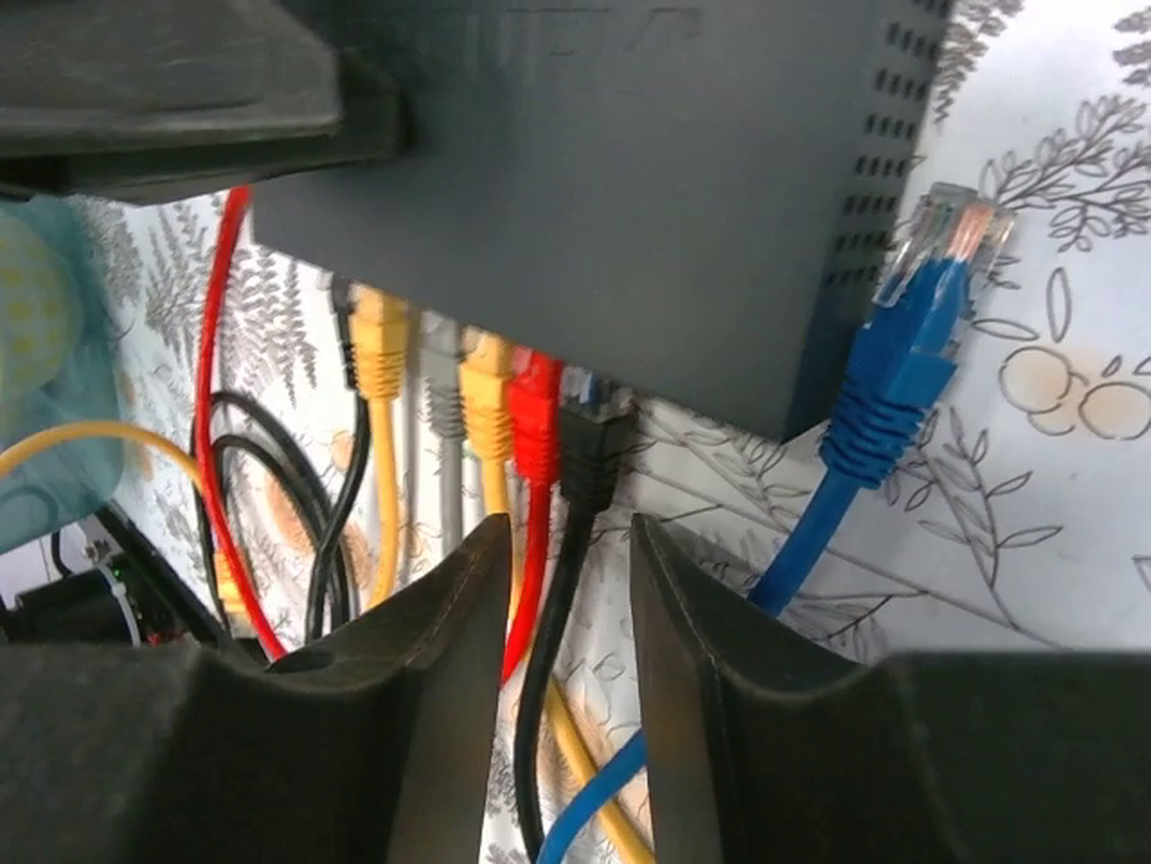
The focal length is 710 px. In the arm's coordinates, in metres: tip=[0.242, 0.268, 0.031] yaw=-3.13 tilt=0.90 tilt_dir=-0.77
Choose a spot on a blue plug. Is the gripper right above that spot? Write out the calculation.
Blue plug: pixel (918, 333)
Spot straight below the gripper: (578, 527)
Gap right in the image: about 0.064 m
Gap up in the image: about 0.047 m
Image right, in the arm's axes = (cos(yaw), sin(yaw)) = (cos(-3.13), sin(-3.13)) = (-1.000, -0.012)
Image up, in the arm's axes = (-sin(yaw), cos(yaw)) = (0.012, -1.000)
Move = gap right * image right + gap up * image up = 0.064 * (-1.000, -0.012) + 0.047 * (0.012, -1.000) = (-0.063, -0.048) m
Target = tip + move = (0.242, 0.268) + (-0.063, -0.048) = (0.179, 0.220) m
Distance to move = sqrt((-0.063)^2 + (-0.048)^2) = 0.079 m
Lined up (within 0.02 m)? 0.079 >= 0.02, so no
